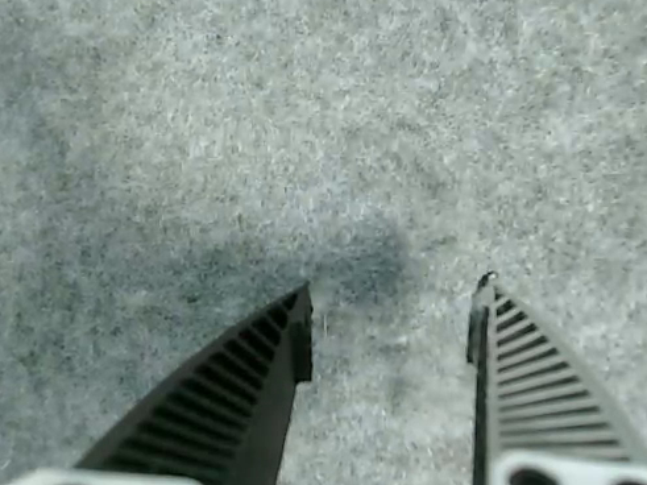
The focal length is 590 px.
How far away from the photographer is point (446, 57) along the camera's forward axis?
0.148 meters

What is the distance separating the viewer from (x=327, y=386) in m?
0.155

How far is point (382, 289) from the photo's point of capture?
15.1cm

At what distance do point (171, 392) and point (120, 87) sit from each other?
10.3 cm

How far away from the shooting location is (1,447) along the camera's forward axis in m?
0.177

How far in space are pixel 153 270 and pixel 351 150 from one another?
6.3 cm

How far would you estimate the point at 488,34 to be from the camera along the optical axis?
14.5 cm

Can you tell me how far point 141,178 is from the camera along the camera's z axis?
16.7 cm

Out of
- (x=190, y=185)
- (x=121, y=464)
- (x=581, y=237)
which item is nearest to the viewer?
(x=121, y=464)

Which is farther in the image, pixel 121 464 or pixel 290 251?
pixel 290 251

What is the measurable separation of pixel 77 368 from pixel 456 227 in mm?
112

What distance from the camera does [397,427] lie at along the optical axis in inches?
5.92

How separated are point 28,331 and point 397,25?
0.438ft

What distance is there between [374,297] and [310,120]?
0.049m

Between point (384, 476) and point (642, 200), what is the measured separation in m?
0.091

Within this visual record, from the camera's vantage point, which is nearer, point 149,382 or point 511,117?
point 511,117

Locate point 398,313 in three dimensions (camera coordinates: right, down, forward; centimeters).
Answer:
(1.9, 1.8, 15.0)

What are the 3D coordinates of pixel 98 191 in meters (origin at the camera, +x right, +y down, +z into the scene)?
(-0.063, -0.014, 0.170)

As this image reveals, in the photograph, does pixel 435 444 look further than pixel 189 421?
Yes

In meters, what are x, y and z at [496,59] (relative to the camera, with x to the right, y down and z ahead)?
(0.043, -0.045, 0.145)

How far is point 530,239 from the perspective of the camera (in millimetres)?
143

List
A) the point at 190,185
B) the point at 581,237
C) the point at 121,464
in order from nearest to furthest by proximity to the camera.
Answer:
1. the point at 121,464
2. the point at 581,237
3. the point at 190,185

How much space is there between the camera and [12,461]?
0.577 feet
